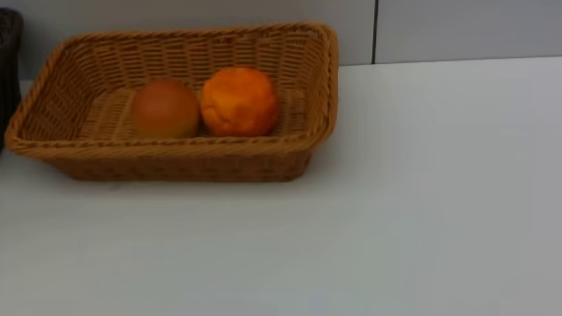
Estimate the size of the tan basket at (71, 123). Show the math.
Actual size ≈ 29.5 cm
Edge pixels: (23, 102), (337, 102)
Apparent size = 337 - 23 = 314 px
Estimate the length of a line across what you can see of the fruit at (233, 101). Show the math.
Actual size ≈ 7.2 cm
Edge pixels: (200, 101), (278, 101)
Apparent size = 278 - 200 = 78 px
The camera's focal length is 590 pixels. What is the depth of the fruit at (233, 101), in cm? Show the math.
Distance = focal length · actual size / apparent size = 590 · 7.2 / 78 = 54.5 cm
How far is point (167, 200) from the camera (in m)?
0.550
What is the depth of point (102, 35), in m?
0.641
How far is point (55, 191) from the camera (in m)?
0.573
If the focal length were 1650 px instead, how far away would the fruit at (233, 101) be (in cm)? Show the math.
Distance = focal length · actual size / apparent size = 1650 · 7.2 / 78 = 152.3 cm
